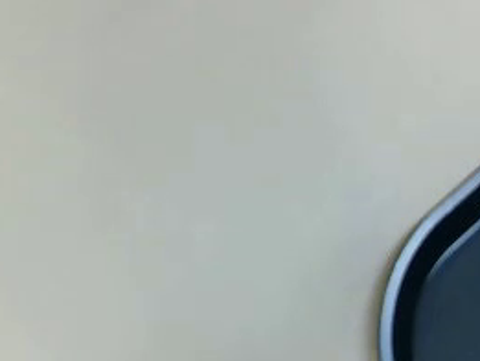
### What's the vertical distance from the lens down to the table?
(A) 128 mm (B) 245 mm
B

